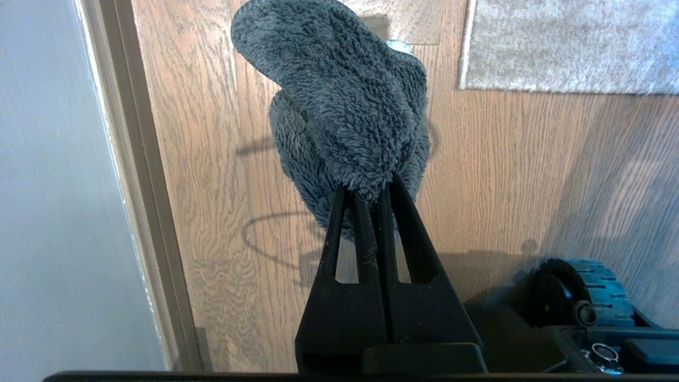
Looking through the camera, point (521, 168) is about 48.7 cm away.
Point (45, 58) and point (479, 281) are 61.5 cm apart.
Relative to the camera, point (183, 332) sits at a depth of 56.6 cm.
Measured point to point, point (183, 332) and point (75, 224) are 28.8 cm apart.
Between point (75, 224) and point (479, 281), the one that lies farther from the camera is point (479, 281).
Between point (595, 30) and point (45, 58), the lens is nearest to point (45, 58).
